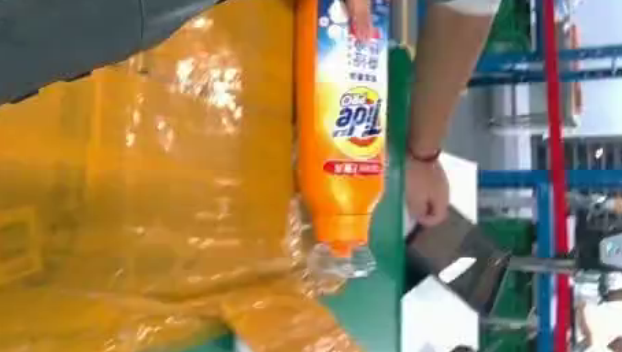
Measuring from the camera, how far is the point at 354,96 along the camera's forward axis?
48.9cm

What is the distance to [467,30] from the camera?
0.680 m

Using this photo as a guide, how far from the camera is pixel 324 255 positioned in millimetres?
564

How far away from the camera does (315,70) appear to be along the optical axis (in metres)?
0.476

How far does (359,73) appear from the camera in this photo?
48.9 cm

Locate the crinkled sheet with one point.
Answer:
(144, 210)
